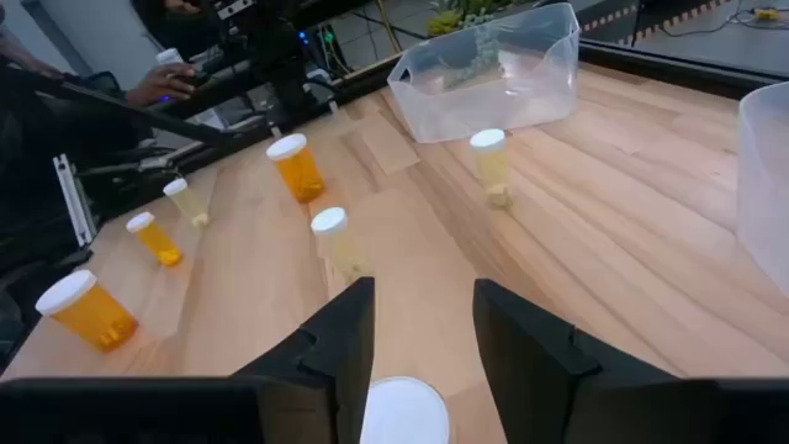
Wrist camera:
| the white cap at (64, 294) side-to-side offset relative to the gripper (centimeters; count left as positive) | +28 |
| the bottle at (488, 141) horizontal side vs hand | right |
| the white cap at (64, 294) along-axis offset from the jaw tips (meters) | 0.19 |
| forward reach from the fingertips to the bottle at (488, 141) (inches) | 8 |
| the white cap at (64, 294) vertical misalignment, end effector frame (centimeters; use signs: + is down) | +11 |
